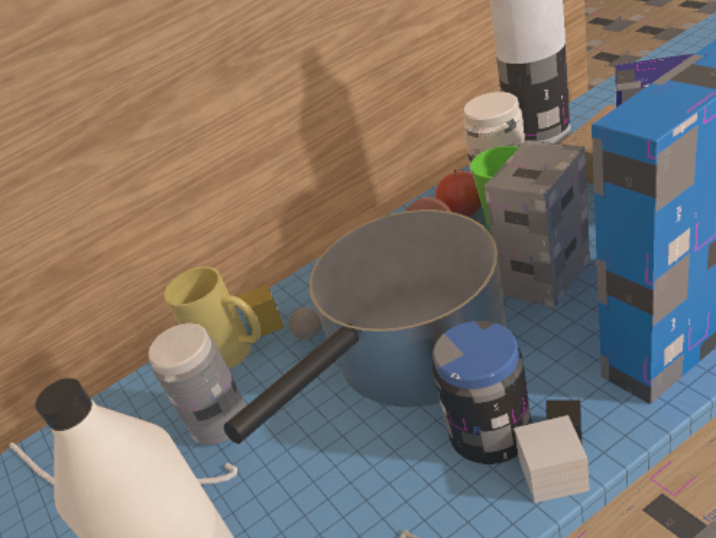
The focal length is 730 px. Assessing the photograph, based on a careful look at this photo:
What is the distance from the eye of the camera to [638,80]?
0.823 metres

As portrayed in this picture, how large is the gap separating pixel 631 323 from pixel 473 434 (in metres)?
0.170

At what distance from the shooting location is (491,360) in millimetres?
633

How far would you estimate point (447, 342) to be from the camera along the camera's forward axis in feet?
2.176

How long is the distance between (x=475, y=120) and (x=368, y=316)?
0.300 meters

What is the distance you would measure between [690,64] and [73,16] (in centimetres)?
78.2

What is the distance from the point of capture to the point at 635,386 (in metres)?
0.710

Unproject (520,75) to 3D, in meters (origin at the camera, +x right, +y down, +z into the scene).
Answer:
(0.210, -0.251, 0.997)

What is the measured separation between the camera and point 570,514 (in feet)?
2.089

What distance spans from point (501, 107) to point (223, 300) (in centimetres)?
44.5

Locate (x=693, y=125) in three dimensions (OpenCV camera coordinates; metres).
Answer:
(0.243, -0.103, 0.561)

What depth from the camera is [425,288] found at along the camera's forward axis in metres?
0.915

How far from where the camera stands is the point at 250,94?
1.200 metres

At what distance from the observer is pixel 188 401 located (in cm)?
74.5
